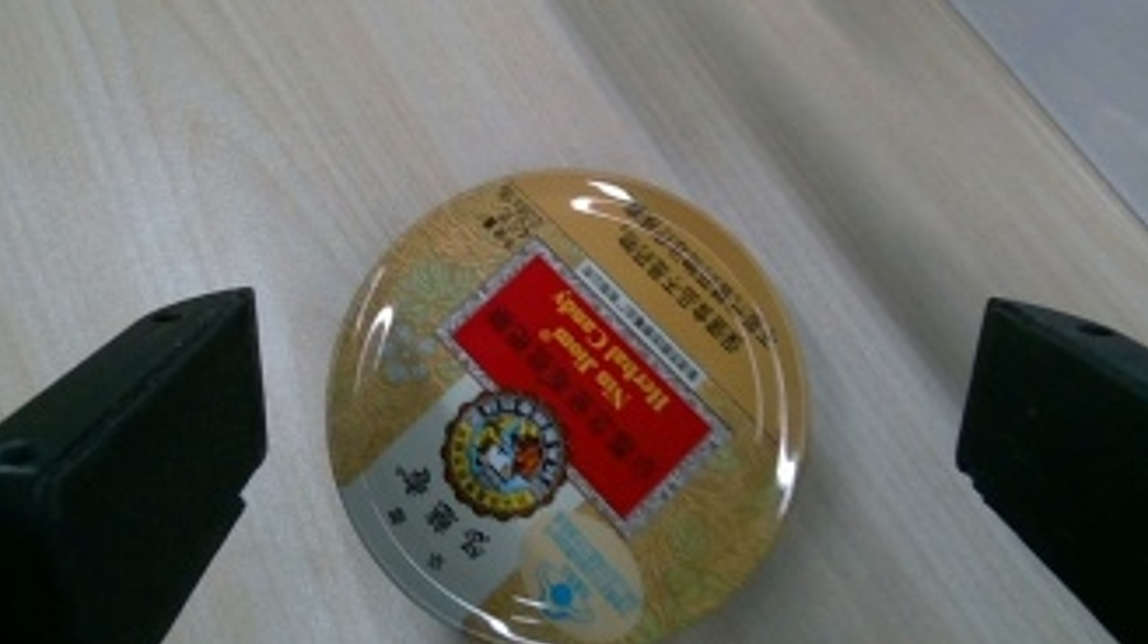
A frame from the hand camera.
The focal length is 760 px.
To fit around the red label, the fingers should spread 0.6 in.
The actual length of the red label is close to 1.4 in.
